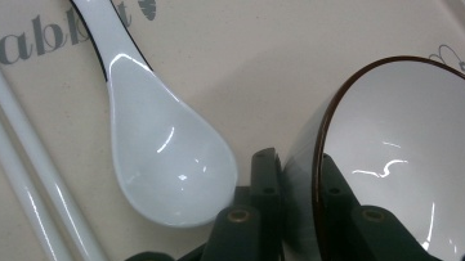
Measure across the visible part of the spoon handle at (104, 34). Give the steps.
Physical size ≈ 1.4 cm
Edge pixels: (93, 40), (123, 26)
Apparent size = √((123 - 93)² + (40 - 26)²) = 33 px
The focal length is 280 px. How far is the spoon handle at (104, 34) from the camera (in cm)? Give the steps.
Depth = focal length · physical size / apparent size = 280 · 1.4 / 33 = 11.9 cm
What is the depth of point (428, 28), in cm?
23.4
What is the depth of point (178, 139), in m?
0.12
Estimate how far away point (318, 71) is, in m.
0.17
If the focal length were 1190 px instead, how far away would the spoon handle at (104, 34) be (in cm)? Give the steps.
Depth = focal length · physical size / apparent size = 1190 · 1.4 / 33 = 50.5 cm
